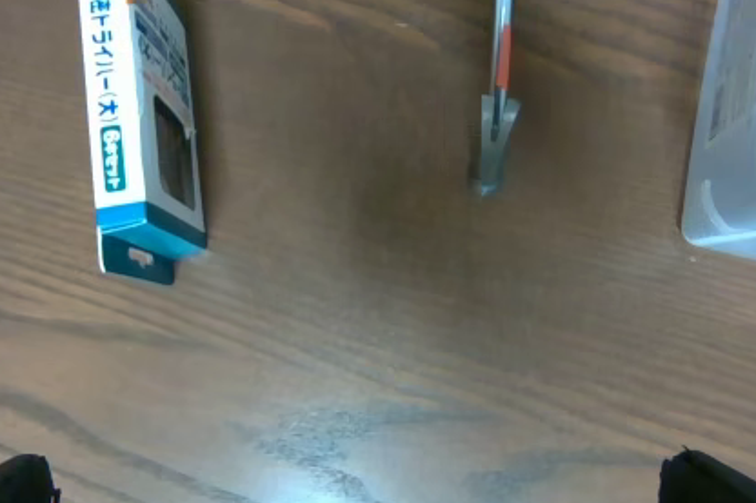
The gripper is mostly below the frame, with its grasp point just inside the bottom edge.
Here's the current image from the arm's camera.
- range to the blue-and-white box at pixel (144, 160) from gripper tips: 18.6 cm
